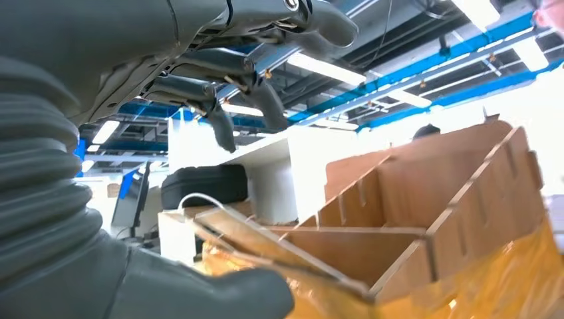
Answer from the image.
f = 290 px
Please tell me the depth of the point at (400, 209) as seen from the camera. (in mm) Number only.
226
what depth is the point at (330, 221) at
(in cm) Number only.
20.5
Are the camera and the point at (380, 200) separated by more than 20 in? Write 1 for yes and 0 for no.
0
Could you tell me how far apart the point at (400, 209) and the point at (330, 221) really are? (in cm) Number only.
6.3
